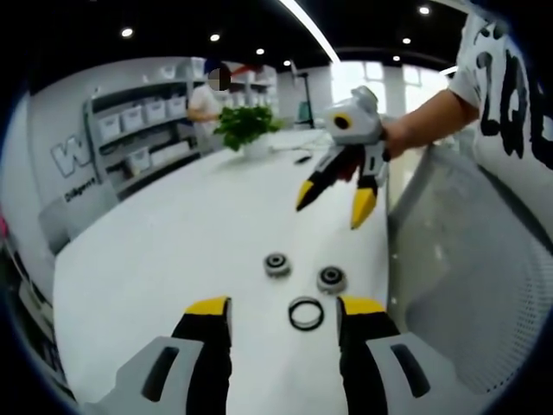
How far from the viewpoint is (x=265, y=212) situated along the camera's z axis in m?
0.442

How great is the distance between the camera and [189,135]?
2.494m

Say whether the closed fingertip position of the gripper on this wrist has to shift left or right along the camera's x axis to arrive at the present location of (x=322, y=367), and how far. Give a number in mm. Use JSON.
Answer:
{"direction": "right", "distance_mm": 42}

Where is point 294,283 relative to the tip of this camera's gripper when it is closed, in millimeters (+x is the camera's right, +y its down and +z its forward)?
(16, 45, 141)

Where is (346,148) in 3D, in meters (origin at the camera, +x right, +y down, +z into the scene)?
(0.100, -0.099, 0.260)

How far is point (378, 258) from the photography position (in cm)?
27.1

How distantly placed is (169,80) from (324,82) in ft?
13.048

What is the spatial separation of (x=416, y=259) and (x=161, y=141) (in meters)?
2.998

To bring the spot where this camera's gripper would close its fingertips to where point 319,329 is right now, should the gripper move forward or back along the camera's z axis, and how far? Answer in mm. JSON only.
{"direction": "forward", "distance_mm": 71}

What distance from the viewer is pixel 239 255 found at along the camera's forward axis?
0.322 meters

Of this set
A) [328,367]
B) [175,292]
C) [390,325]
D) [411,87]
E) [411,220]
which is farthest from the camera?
[411,87]

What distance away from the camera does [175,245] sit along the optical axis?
1.205ft

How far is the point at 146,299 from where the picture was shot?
9.22 inches

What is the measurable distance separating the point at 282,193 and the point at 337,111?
1.068 ft

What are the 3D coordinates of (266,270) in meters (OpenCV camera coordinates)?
(-0.022, 0.086, 0.265)

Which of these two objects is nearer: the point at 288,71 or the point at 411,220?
the point at 411,220

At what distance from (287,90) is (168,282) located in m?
5.188

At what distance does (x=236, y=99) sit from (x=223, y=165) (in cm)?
281.2

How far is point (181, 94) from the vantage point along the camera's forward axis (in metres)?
2.080

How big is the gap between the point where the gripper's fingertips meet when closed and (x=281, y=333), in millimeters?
115

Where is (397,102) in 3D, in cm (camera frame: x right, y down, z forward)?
(295.9, -279.3, 335.0)

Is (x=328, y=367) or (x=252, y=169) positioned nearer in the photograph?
(x=328, y=367)

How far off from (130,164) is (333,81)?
4.856m

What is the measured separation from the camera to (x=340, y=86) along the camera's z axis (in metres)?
3.836

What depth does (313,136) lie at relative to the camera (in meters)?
1.384

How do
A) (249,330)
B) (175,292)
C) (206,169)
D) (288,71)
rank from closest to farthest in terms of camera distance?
1. (249,330)
2. (175,292)
3. (206,169)
4. (288,71)

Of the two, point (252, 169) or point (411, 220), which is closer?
point (411, 220)
